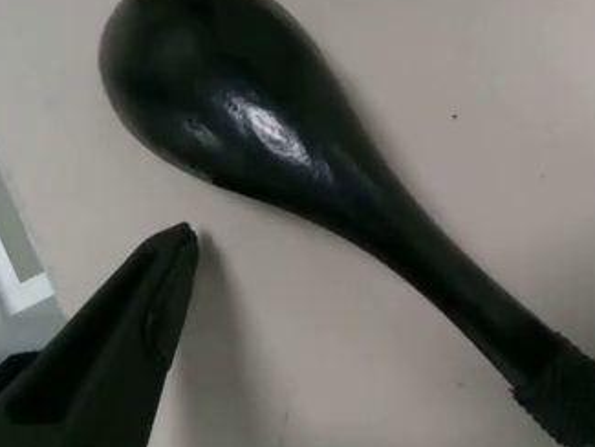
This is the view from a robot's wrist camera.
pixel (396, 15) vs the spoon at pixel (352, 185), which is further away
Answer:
Pixel (396, 15)
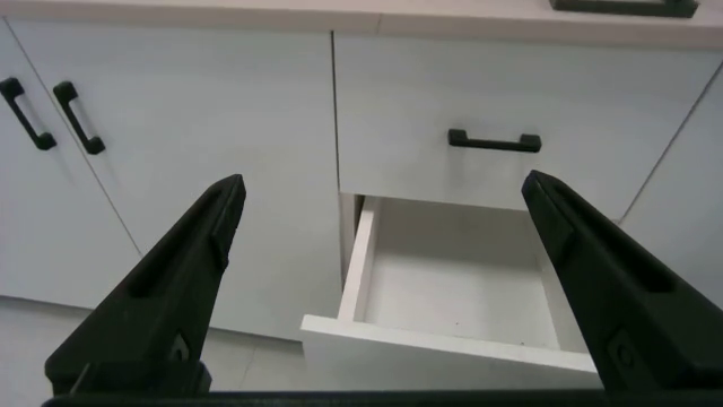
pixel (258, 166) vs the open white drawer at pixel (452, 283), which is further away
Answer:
The open white drawer at pixel (452, 283)
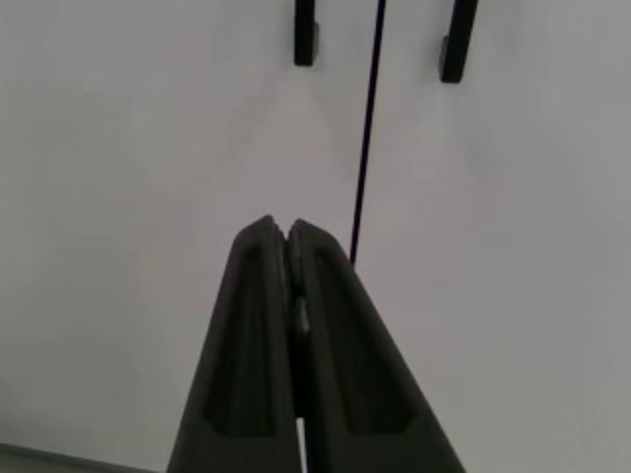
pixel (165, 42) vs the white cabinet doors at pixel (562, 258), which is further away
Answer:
The white cabinet doors at pixel (562, 258)
